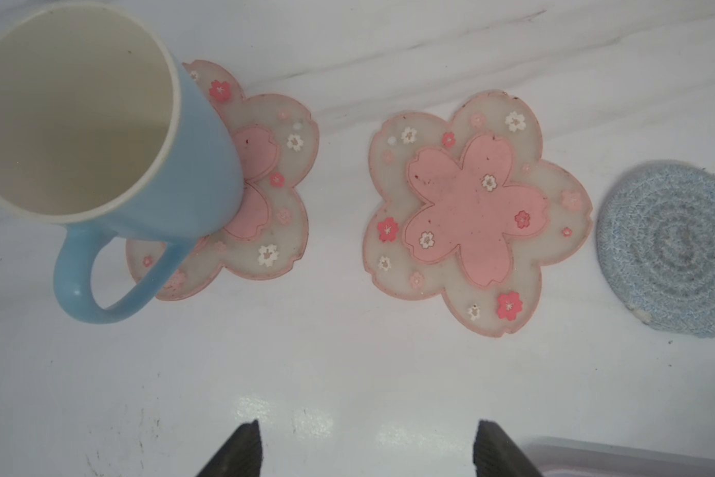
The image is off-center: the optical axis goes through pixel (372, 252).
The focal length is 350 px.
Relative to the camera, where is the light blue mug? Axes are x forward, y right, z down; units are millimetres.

(178, -141, -52)

